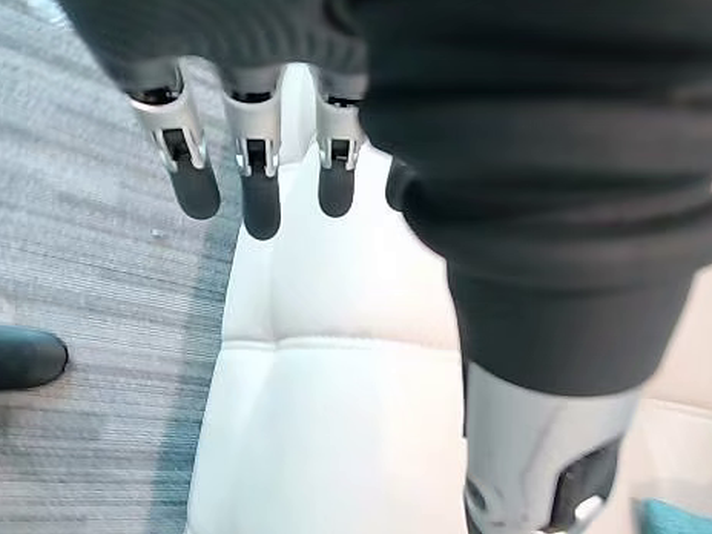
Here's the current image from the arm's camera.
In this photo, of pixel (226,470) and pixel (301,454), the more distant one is pixel (226,470).
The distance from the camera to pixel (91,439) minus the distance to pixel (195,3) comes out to 45 centimetres.
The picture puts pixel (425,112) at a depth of 6 centimetres.
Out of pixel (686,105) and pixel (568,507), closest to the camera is pixel (686,105).
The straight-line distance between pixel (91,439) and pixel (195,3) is 59 centimetres.
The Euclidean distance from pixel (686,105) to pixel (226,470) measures 48 centimetres.
